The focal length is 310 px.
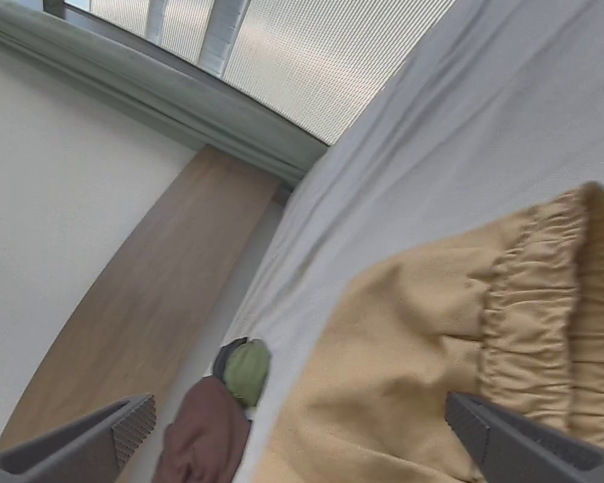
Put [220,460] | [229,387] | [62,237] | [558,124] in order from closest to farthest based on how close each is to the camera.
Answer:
[558,124]
[220,460]
[229,387]
[62,237]

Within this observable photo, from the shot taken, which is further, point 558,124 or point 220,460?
point 220,460

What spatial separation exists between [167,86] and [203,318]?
3.033ft

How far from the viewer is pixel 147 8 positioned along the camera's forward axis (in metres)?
1.069

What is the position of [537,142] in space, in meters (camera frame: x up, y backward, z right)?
(0.071, -0.188, 0.169)

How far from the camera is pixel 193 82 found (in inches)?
45.19

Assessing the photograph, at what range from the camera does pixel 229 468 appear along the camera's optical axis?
370 millimetres

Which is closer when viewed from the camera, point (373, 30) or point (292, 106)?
point (373, 30)

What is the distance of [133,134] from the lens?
1.314m

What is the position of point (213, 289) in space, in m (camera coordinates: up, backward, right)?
(-0.169, -1.065, -0.310)

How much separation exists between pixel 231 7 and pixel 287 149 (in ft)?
1.970

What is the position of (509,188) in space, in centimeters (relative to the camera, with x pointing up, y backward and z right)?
(3.7, -19.6, 14.7)

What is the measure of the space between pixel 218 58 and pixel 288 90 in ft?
1.084

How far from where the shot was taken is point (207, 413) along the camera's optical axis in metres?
0.476

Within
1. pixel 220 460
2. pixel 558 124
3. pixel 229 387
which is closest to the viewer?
pixel 558 124

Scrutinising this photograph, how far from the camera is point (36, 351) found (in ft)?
2.525

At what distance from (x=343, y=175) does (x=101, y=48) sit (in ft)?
4.001

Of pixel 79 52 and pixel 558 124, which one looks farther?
pixel 79 52

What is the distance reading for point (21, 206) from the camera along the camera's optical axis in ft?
3.114

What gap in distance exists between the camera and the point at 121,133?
1.287m

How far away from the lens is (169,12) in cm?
106.0

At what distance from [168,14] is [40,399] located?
147.9cm

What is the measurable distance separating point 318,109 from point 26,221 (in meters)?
1.218
